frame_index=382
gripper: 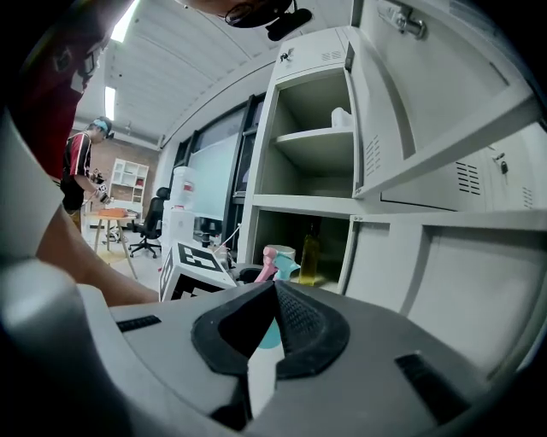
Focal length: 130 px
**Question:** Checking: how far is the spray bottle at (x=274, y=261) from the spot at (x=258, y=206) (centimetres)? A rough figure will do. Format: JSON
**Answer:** {"answer_cm": 18}

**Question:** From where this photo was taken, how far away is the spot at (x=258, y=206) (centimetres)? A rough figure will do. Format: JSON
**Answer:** {"answer_cm": 34}

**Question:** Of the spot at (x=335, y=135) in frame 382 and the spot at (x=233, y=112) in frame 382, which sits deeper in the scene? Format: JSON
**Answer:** {"answer": "spot at (x=233, y=112) in frame 382"}

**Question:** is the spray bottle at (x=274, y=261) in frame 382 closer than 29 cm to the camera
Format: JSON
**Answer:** {"answer": true}

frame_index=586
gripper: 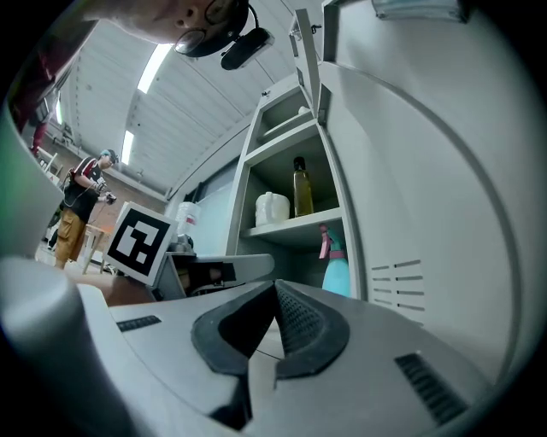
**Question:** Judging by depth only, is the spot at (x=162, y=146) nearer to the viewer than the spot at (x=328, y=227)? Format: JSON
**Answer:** {"answer": false}

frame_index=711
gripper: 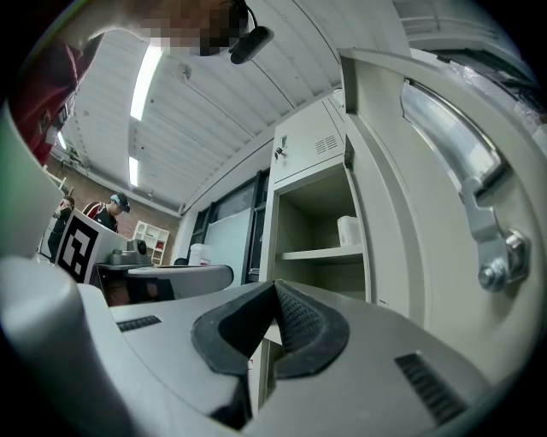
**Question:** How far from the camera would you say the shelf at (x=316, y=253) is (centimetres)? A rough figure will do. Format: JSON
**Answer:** {"answer_cm": 33}

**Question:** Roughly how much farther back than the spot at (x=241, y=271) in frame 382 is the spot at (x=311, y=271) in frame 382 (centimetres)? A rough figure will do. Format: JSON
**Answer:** {"answer_cm": 11}

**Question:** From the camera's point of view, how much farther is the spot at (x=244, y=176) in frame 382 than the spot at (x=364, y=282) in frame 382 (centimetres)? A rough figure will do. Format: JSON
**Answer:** {"answer_cm": 124}

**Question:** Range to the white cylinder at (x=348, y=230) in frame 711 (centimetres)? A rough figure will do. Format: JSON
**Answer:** {"answer_cm": 30}

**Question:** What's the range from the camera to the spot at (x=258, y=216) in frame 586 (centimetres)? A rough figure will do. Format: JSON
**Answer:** {"answer_cm": 34}

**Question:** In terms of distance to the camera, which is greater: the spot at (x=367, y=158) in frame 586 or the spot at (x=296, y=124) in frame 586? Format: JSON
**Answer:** {"answer": "spot at (x=296, y=124) in frame 586"}

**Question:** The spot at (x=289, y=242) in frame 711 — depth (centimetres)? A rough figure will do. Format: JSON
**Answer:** {"answer_cm": 47}

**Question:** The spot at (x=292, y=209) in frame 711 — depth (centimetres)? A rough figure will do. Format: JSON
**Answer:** {"answer_cm": 55}

